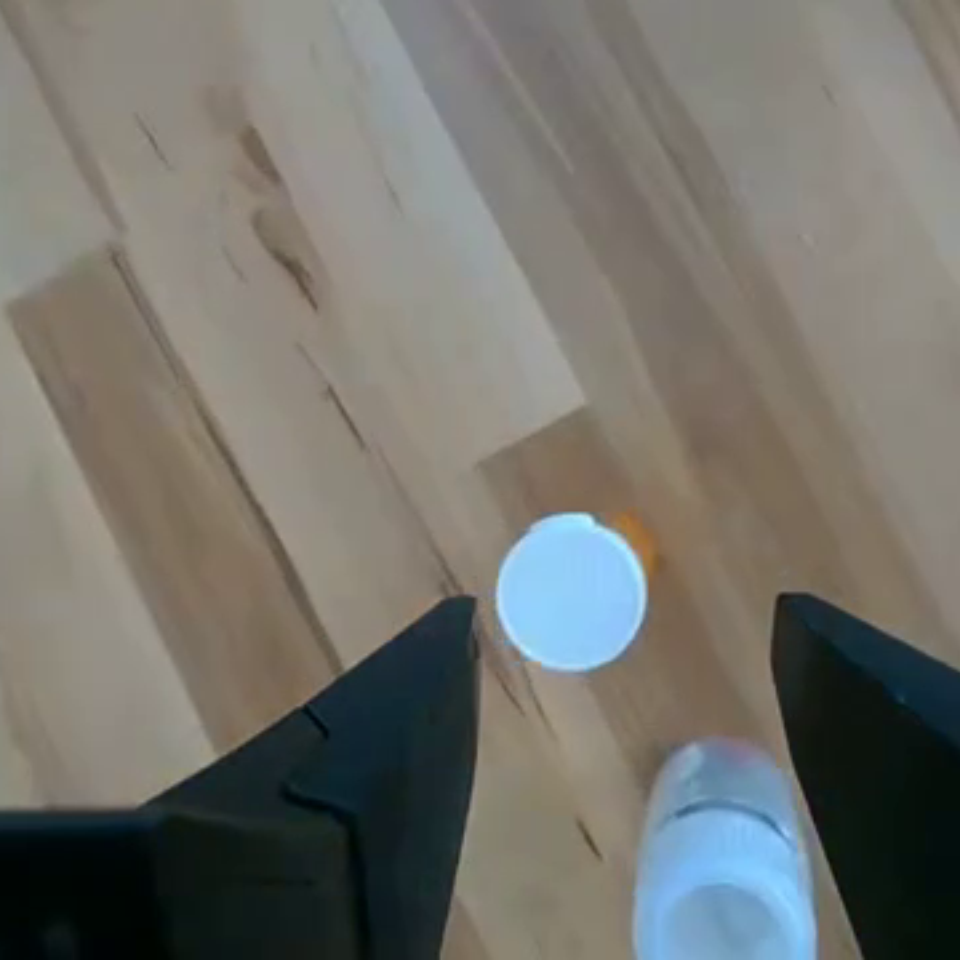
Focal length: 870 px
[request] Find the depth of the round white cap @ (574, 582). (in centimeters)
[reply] approximately 14.6 centimeters
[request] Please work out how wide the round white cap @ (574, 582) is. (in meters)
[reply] approximately 0.025 meters
